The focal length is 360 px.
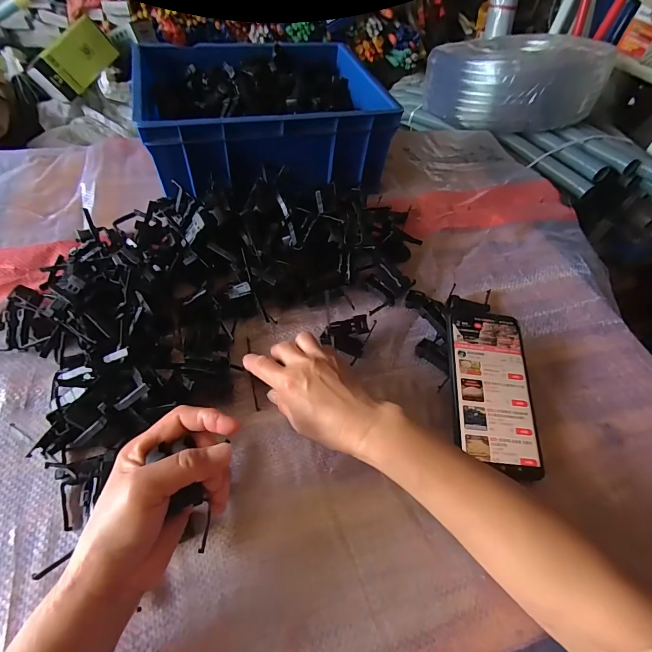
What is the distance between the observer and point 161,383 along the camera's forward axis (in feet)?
1.015

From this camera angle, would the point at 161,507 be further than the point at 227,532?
No

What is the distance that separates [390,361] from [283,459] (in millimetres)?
152

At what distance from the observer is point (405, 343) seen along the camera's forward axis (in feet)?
1.350

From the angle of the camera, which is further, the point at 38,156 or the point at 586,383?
the point at 38,156

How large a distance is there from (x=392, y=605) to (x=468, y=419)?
0.163 meters

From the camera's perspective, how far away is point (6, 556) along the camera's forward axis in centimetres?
26.4

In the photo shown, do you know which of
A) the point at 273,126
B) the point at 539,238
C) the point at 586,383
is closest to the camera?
the point at 586,383

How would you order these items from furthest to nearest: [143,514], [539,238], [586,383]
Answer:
[539,238], [586,383], [143,514]

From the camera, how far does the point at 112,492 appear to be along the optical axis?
0.219m

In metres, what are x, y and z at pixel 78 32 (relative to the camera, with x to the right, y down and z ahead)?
(-0.755, -0.895, 1.101)

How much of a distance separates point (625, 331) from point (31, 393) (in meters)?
0.653

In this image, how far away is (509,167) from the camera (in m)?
0.661

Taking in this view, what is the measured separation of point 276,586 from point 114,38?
5.388ft

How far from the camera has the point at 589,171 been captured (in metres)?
0.664

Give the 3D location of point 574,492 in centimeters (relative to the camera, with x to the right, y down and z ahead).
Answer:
(22.1, 14.8, 32.1)

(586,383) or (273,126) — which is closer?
(586,383)

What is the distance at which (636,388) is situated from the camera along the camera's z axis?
1.295ft

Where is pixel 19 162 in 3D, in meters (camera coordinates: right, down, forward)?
(-0.465, -0.249, 0.548)

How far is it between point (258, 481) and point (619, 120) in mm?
1706

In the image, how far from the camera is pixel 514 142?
2.427ft

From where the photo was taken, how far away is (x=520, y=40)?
0.835 metres

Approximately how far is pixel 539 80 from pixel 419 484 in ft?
2.507
